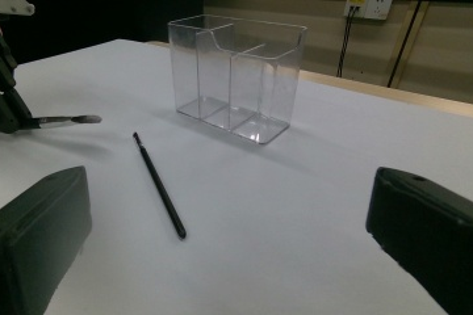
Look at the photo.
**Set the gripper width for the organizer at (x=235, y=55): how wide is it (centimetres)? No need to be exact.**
13

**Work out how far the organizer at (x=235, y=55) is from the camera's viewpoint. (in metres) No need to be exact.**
0.25

